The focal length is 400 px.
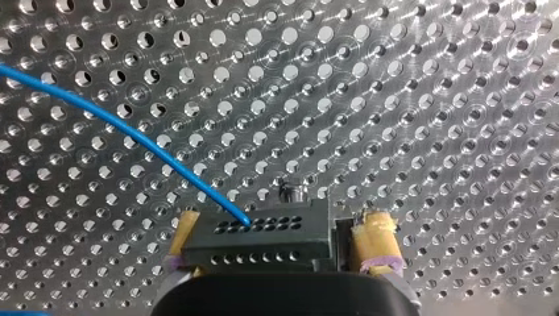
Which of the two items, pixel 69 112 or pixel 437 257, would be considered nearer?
pixel 69 112

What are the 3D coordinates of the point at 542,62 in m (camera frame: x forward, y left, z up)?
(0.273, -0.179, 0.073)

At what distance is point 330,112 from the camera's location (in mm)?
284

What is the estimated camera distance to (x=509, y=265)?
34.7 centimetres

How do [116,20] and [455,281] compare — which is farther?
[455,281]

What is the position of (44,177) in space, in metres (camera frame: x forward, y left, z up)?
(0.298, 0.177, -0.006)

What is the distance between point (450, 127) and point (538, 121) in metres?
0.065

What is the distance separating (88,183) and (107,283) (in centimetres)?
9.6

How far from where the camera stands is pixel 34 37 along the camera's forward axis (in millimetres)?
256

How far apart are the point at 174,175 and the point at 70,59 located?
0.104 metres

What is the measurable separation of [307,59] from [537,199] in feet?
0.714

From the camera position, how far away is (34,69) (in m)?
0.263

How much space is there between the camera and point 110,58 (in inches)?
10.37

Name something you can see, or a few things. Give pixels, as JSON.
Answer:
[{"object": "thin blue cable", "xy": [132, 134]}, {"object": "black connector", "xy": [264, 244]}]

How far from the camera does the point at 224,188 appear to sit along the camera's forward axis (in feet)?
1.008

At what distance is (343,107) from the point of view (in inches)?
11.13

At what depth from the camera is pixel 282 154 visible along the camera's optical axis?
0.297m

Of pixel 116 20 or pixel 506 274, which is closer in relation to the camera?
pixel 116 20
